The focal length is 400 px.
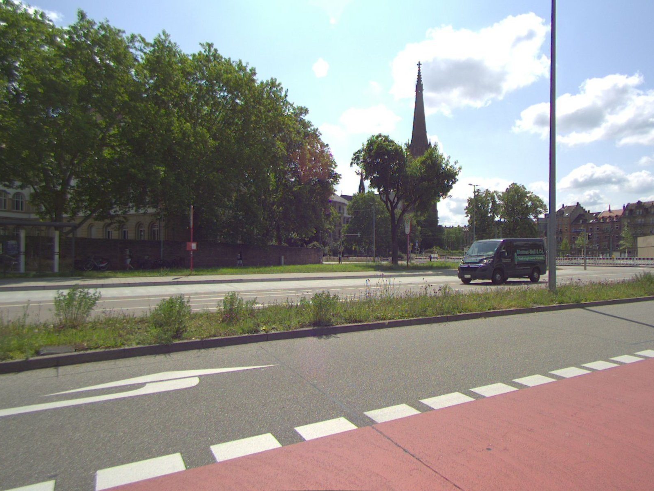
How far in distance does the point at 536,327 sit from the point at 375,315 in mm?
2969

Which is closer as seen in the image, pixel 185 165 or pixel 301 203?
pixel 185 165

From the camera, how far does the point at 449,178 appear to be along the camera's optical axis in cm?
3292

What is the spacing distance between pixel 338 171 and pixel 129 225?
27.4 metres

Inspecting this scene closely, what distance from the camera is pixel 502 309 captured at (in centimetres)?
927

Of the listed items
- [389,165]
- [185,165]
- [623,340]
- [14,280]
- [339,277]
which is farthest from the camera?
[389,165]

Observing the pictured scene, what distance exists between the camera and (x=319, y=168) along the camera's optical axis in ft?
159

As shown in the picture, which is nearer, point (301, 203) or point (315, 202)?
point (301, 203)

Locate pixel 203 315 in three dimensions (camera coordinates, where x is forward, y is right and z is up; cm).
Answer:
(744, -229, -124)

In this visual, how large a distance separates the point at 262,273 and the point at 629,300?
15.6 meters

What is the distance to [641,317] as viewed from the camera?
8737 mm

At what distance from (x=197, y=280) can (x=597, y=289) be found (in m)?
15.7

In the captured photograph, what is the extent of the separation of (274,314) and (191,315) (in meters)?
1.52

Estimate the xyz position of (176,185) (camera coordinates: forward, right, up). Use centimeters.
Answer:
(2970, -1108, 427)

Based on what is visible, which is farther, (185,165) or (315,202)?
(315,202)

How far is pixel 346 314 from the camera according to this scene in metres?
7.65

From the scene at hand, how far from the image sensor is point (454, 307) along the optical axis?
8.89m

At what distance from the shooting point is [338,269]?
25303mm

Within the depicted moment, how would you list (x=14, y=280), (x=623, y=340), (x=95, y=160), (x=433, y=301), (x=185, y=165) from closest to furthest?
(x=623, y=340) → (x=433, y=301) → (x=14, y=280) → (x=95, y=160) → (x=185, y=165)

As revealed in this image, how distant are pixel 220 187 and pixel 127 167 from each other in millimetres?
7993

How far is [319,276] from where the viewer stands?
71.6 ft

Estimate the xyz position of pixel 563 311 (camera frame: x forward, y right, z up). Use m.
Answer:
(9.48, 5.58, -1.50)

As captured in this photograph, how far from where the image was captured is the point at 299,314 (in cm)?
753
